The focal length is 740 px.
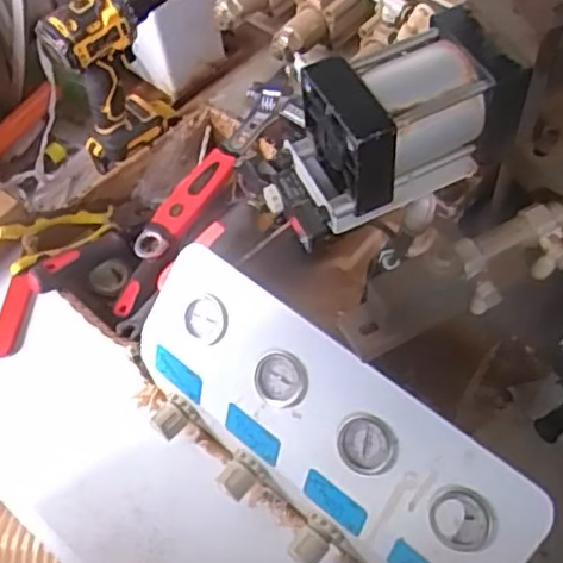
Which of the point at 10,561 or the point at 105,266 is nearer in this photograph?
the point at 105,266

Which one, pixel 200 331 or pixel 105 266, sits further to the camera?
pixel 105 266

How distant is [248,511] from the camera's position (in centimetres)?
70.0

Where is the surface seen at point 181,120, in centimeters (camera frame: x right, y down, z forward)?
(-11.6, -18.7, 86.2)

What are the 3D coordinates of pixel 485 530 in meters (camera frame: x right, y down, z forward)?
(0.148, 0.181, 0.535)

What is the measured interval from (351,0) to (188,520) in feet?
1.62

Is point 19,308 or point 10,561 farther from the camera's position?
point 10,561

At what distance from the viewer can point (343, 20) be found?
25.45 inches

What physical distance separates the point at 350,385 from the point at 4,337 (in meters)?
0.41

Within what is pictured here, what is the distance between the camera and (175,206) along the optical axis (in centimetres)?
81.1

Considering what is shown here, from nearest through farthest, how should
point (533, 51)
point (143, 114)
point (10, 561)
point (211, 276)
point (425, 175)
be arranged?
point (533, 51) → point (425, 175) → point (211, 276) → point (143, 114) → point (10, 561)

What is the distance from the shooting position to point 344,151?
18.08 inches

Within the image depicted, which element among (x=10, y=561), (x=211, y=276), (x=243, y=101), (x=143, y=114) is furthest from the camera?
(x=10, y=561)

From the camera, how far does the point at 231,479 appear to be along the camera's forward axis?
26.08 inches

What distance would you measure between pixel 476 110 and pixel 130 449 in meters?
0.48

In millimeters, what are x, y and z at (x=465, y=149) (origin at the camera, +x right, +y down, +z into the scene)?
(124, -89, 495)

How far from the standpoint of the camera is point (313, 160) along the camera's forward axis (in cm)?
51.1

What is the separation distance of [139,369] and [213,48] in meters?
0.43

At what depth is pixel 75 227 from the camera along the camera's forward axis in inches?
32.37

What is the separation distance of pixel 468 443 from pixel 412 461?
0.149ft

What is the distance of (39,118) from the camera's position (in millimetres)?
965

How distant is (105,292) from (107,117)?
0.20 m

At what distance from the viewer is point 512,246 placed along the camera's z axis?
49.9 centimetres
